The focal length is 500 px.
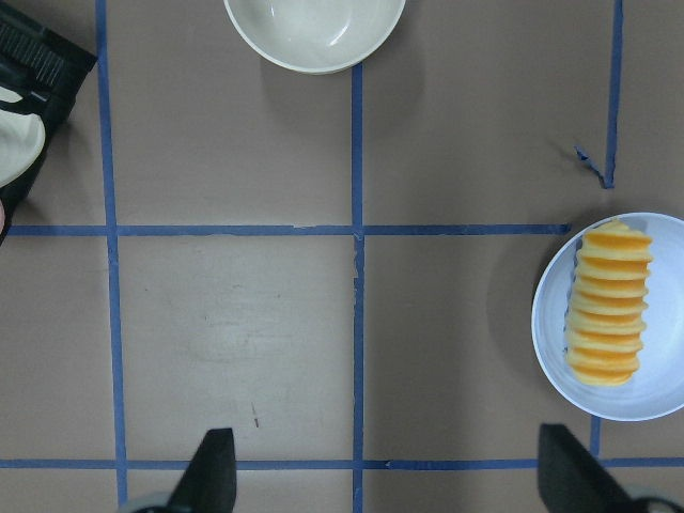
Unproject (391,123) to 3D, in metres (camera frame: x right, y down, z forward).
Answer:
(0.045, -0.128, 0.471)

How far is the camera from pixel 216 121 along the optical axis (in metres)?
0.47

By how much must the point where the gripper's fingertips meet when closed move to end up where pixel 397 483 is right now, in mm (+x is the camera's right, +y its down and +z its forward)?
(41, 173, 347)

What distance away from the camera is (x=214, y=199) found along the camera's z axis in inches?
18.82

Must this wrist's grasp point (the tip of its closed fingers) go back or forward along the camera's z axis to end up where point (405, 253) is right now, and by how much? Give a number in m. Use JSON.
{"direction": "forward", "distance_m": 0.324}

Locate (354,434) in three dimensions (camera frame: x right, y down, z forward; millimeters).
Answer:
(10, 178, 502)

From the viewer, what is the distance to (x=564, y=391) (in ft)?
1.54

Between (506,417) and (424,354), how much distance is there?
0.11 m

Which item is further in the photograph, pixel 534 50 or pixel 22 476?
pixel 22 476

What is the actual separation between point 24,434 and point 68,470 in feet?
0.19

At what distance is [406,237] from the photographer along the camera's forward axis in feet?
1.58

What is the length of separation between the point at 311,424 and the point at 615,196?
0.37m

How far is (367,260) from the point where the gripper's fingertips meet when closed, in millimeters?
329

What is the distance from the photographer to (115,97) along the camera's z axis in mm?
468

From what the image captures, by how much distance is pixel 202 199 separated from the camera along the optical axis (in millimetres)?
478

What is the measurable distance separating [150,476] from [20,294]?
22.3cm

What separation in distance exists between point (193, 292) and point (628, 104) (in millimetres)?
455

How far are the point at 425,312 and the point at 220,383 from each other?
21.7 cm

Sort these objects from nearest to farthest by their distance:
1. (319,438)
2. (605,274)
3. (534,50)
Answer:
(605,274) → (534,50) → (319,438)

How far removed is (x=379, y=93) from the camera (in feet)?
1.54

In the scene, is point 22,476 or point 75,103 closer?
point 75,103

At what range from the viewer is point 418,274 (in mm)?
486

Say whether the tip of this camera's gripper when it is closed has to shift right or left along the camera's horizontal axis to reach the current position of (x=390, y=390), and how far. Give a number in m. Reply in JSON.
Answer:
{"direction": "right", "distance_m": 0.033}

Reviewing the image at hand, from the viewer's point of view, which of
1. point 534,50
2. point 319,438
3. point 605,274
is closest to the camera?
point 605,274

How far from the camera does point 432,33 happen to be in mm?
463

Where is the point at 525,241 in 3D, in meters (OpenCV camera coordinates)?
(0.176, -0.017, 0.483)
